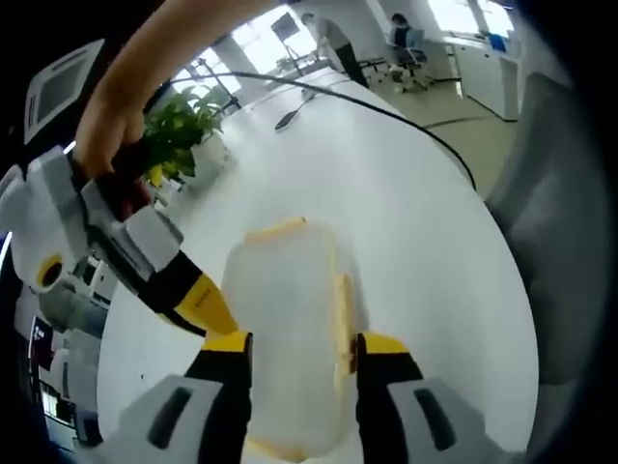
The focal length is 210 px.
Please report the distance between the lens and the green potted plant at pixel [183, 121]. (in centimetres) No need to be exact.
41 cm
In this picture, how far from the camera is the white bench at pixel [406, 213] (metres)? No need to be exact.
0.21 m
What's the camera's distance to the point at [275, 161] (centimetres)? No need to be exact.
43 cm
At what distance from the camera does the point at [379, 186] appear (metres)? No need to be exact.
0.25 m
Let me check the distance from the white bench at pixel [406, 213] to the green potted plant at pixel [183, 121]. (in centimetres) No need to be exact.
56 cm
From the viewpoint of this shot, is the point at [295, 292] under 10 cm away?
no
